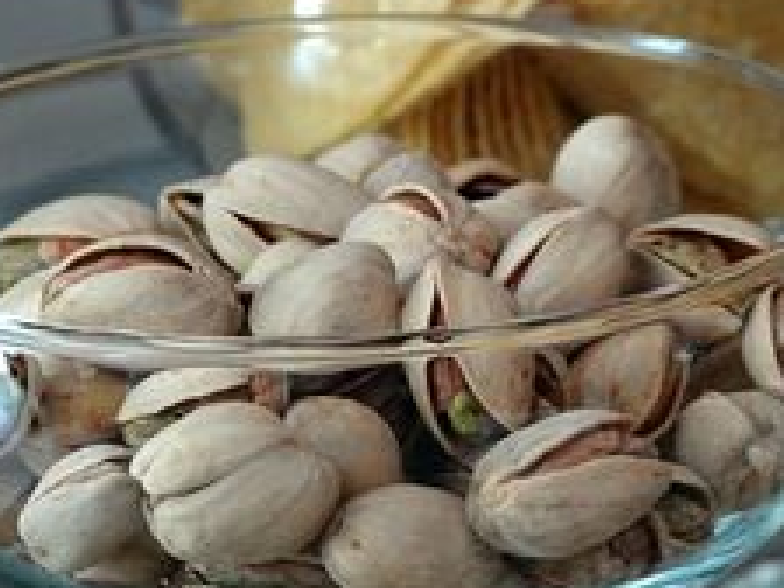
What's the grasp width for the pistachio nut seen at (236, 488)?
0.6 in
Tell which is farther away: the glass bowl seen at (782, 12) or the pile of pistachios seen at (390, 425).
the glass bowl
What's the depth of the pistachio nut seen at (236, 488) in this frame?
20.4 in
